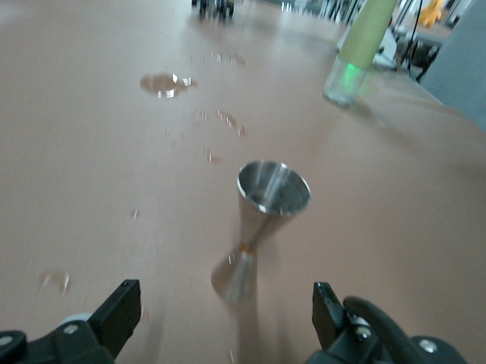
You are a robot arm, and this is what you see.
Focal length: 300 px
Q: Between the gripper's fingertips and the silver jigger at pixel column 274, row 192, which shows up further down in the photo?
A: The gripper's fingertips are further down in the photo.
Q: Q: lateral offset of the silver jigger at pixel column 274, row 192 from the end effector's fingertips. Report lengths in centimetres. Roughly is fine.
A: Approximately 3cm right.
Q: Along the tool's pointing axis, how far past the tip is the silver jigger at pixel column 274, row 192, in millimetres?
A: The silver jigger at pixel column 274, row 192: 38mm.
